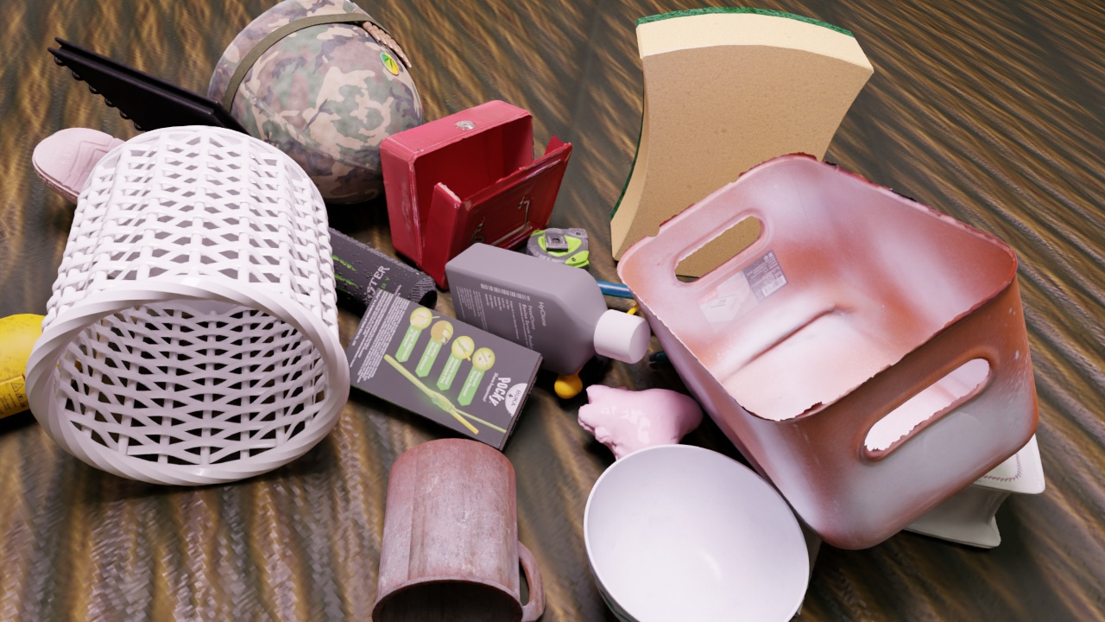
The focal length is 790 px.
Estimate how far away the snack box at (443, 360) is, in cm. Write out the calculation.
Edges: (356, 328), (526, 401)
Actual size parallel to the image plane ~ 14.8 cm
Apparent size = sqrt((526 - 356)**2 + (401 - 328)**2) = 185 px
Distance = focal length * actual size / apparent size = 790 * 14.8 / 185 = 63.2 cm
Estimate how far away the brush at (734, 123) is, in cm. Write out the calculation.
Edges: (702, 8), (700, 276)
Actual size parallel to the image plane ~ 25.5 cm
Apparent size = sqrt((702 - 700)**2 + (276 - 8)**2) = 268 px
Distance = focal length * actual size / apparent size = 790 * 25.5 / 268 = 75.2 cm
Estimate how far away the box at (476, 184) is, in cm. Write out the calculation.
Edges: (379, 154), (570, 154)
Actual size parallel to the image plane ~ 18.5 cm
Apparent size = 570 - 379 = 191 px
Distance = focal length * actual size / apparent size = 790 * 18.5 / 191 = 76.5 cm
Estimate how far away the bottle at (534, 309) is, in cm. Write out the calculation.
Edges: (454, 258), (638, 363)
Actual size parallel to the image plane ~ 17.3 cm
Apparent size = sqrt((638 - 454)**2 + (363 - 258)**2) = 212 px
Distance = focal length * actual size / apparent size = 790 * 17.3 / 212 = 64.5 cm
